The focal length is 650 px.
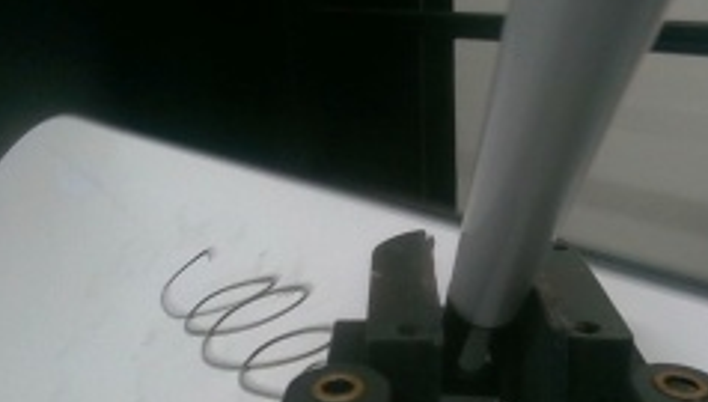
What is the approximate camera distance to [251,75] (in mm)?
1197

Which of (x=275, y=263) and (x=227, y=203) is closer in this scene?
(x=275, y=263)

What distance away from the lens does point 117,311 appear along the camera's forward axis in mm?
189

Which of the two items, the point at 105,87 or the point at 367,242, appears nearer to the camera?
the point at 367,242

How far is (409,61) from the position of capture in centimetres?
151.6

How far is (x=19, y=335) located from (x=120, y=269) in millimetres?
41

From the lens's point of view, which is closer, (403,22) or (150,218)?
(150,218)

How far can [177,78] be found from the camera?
1080 mm

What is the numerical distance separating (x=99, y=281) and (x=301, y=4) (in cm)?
112.6

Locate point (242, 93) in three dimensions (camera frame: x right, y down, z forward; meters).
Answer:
(-0.194, -0.188, 1.189)

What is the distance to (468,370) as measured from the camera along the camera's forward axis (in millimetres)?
95

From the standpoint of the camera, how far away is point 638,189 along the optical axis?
1.52 metres

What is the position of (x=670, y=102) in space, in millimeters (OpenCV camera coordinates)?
(708, -220, 1402)

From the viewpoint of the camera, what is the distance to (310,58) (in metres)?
1.30

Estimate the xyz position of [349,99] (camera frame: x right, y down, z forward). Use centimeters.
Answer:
(-0.6, -21.2, 139.7)

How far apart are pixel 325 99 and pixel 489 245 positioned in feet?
4.22

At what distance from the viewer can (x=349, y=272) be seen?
0.503 ft

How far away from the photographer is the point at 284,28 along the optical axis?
4.052 ft

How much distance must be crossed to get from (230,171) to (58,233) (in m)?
0.07

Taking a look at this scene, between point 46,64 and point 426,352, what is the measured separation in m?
0.95

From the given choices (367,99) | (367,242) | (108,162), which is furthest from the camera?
(367,99)

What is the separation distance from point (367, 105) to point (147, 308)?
1.28 metres

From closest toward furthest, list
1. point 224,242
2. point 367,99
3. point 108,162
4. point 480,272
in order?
point 480,272 → point 224,242 → point 108,162 → point 367,99
